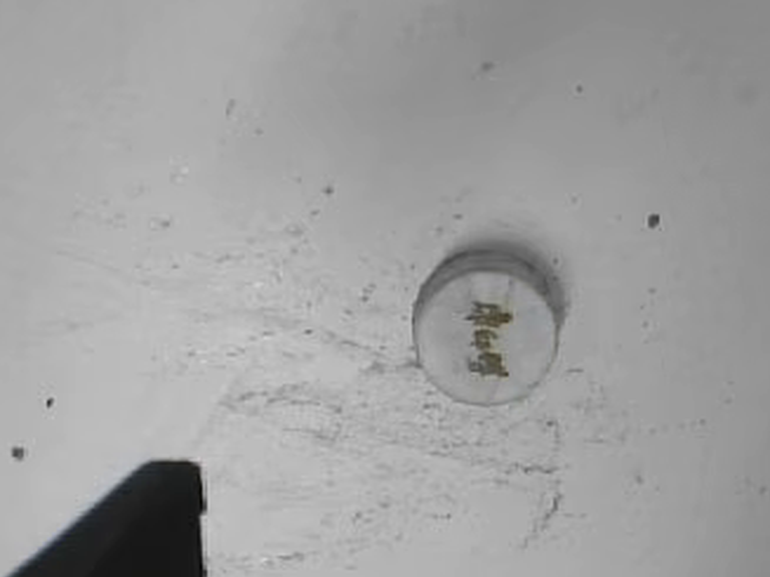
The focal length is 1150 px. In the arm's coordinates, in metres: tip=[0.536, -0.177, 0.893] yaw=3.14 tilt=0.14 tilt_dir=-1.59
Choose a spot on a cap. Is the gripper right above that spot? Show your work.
Cap: at (488, 321)
Spot straight below the gripper: (491, 284)
Gap right in the picture ≈ 0.000 m
Gap up in the picture ≈ -0.007 m
Picture right, in the arm's axes = (cos(yaw), sin(yaw)) = (cos(3.14), sin(3.14)) = (-1.000, 0.002)
Picture up, in the arm's axes = (-sin(yaw), cos(yaw)) = (-0.002, -1.000)
Move = gap right · picture right + gap up · picture up = 0.000 · (-1.000, 0.002) + (-0.007) · (-0.002, -1.000) = (0.000, 0.007) m
Target = tip + move = (0.536, -0.177) + (0.000, 0.007) = (0.536, -0.170) m
Distance to move = √(0.000² + 0.007²) = 0.007 m
Lined up (within 0.02 m)? 0.007 < 0.02, so yes
